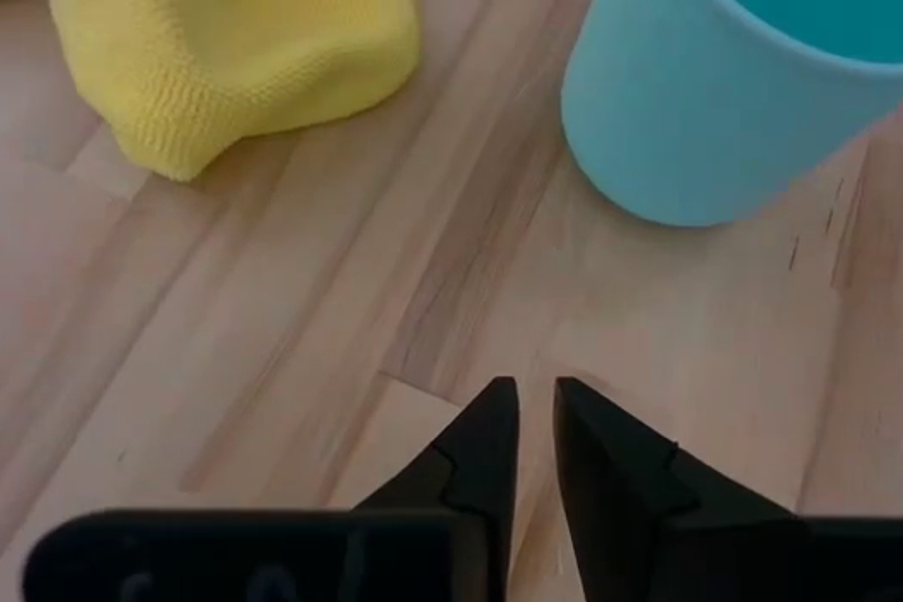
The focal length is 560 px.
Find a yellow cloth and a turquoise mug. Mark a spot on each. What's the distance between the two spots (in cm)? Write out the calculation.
Yellow cloth: pixel (204, 74), depth ≈ 13.8 cm
Turquoise mug: pixel (724, 88), depth ≈ 12.1 cm
Difference in the image plane ≈ 12.4 cm
Depth difference = 13.8 − 12.1 = 1.7 cm
Distance = √(difference in the image plane² + depth difference²) = √(12.4² + 1.7²) = 12.5 cm
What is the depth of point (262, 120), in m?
0.16
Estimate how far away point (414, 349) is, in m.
0.17
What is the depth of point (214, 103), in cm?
14.1
